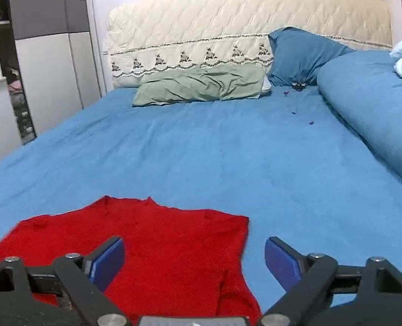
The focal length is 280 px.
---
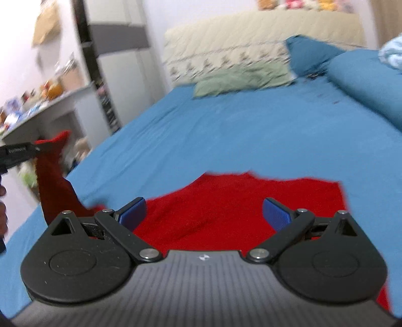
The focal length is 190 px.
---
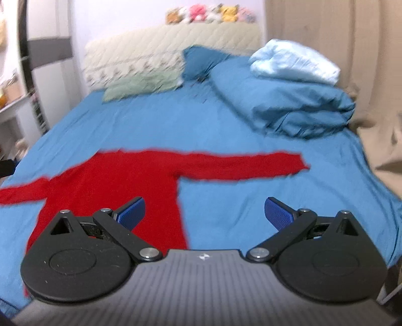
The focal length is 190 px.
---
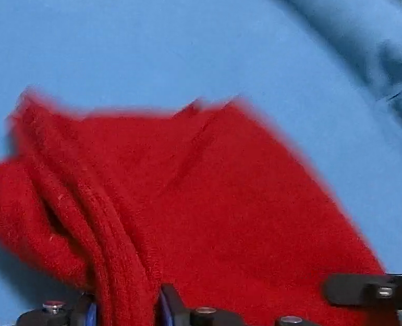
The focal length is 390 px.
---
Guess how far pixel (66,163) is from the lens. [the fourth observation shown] 15.8 cm.
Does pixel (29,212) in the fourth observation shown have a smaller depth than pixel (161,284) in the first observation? Yes.
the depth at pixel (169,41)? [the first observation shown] 152.2 cm.
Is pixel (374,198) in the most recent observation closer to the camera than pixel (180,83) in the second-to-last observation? Yes.
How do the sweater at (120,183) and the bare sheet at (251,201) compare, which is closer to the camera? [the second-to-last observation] The bare sheet.
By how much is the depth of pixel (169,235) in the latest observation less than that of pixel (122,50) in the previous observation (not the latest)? 123.7 cm.
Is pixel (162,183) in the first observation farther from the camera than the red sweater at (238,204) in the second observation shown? Yes.
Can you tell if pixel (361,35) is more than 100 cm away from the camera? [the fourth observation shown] No.
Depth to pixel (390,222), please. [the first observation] 39.3 cm.
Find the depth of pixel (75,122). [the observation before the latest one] 109.5 cm.
